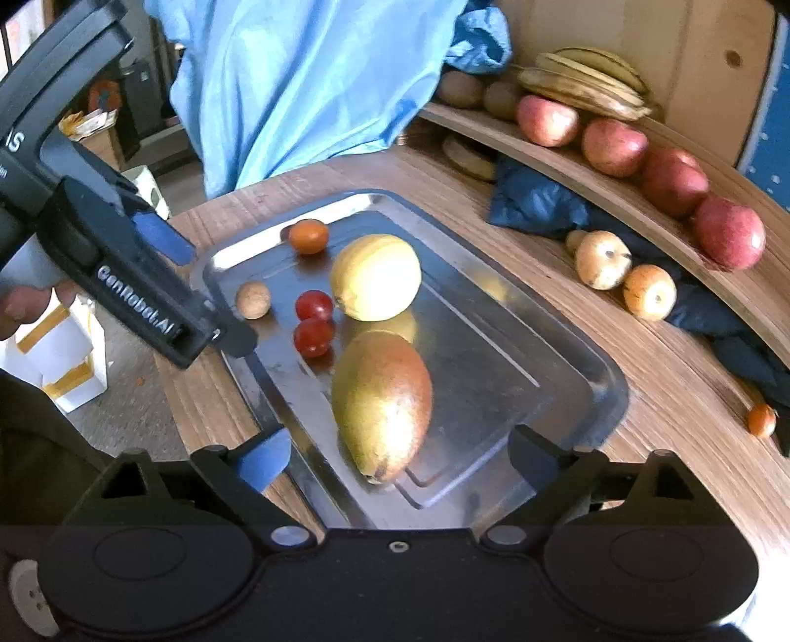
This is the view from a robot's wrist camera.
How long is the mango at pixel [381, 402] physically?
73 millimeters.
need width of the mango at pixel [381, 402]
47 millimeters.
Could you tell me how far apart the raised wooden shelf at pixel [592, 192] and the mango at pixel [381, 402] really are?
258 millimeters.
Say the depth of the raised wooden shelf at pixel [592, 192].
269 millimeters.
